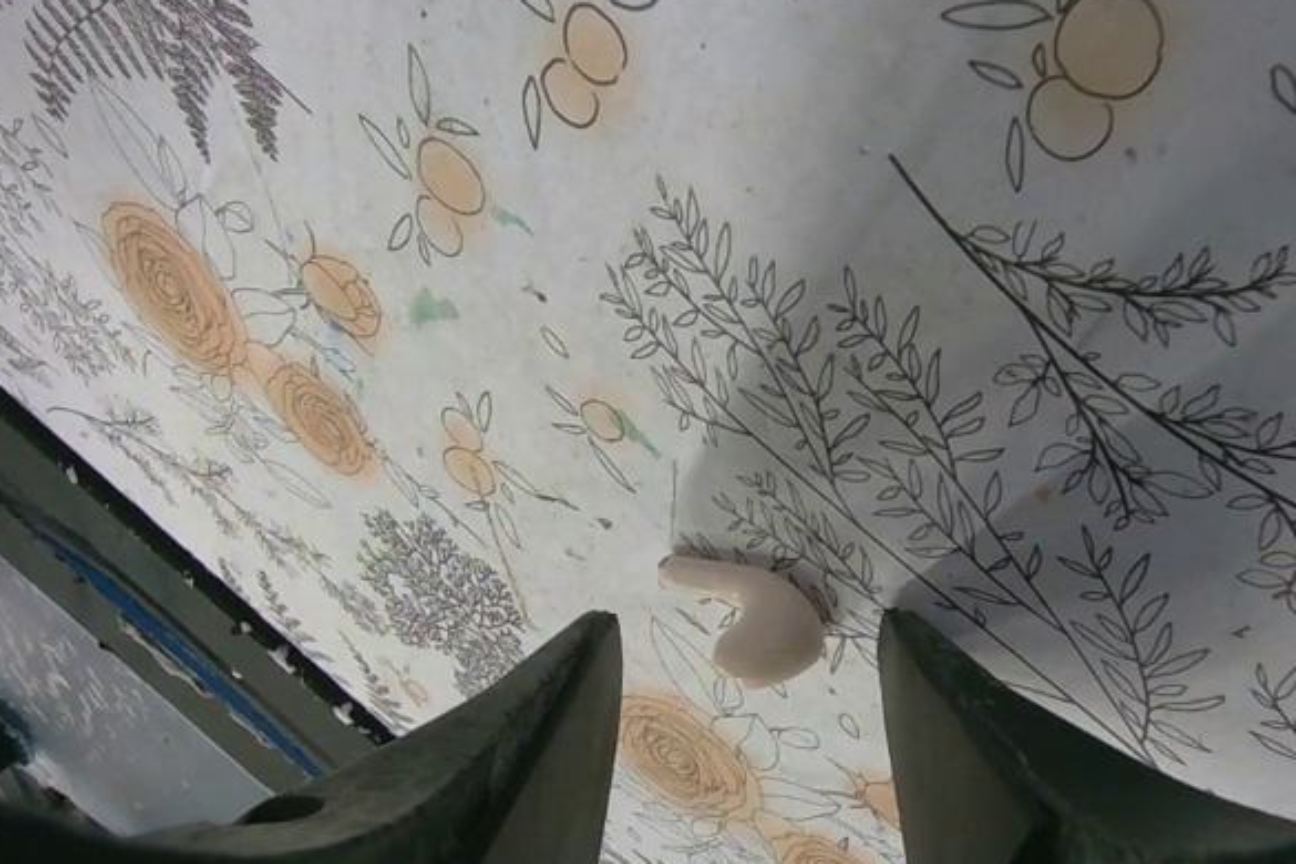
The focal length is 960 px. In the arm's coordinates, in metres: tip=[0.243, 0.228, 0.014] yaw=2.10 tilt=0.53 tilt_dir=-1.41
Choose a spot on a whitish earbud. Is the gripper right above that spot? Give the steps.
Whitish earbud: pixel (769, 645)
Going straight down, the gripper lands at: (768, 605)
Gap right in the image: about 0.001 m
Gap up in the image: about -0.005 m
Image right, in the arm's axes = (cos(yaw), sin(yaw)) = (cos(2.10), sin(2.10)) = (-0.505, 0.863)
Image up, in the arm's axes = (-sin(yaw), cos(yaw)) = (-0.863, -0.505)
Move = gap right * image right + gap up * image up = 0.001 * (-0.505, 0.863) + (-0.005) * (-0.863, -0.505) = (0.004, 0.003) m
New position = tip + move = (0.243, 0.228) + (0.004, 0.003) = (0.247, 0.231) m
Distance to move = sqrt(0.004^2 + 0.003^2) = 0.005 m
Lined up (within 0.02 m)? 0.005 < 0.02, so yes
